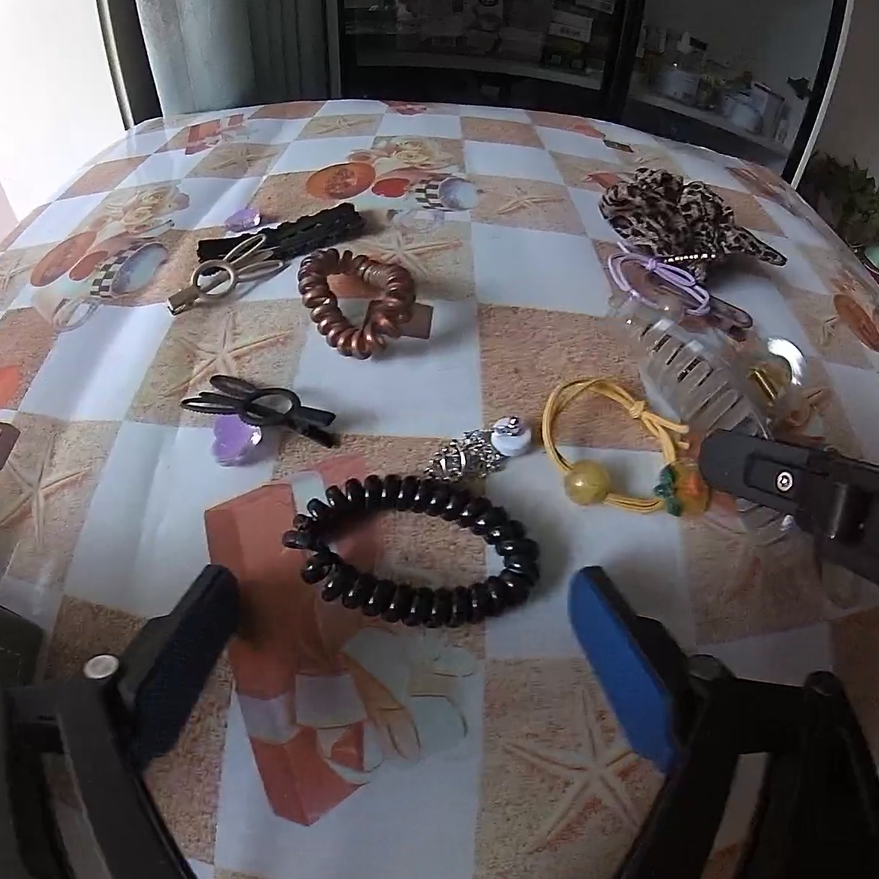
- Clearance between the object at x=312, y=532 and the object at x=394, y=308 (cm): 4.8 cm
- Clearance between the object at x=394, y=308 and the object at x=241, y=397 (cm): 2.3 cm
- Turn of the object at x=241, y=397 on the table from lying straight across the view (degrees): 16 deg
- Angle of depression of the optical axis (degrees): 56 deg
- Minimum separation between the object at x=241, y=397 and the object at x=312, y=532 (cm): 1.9 cm
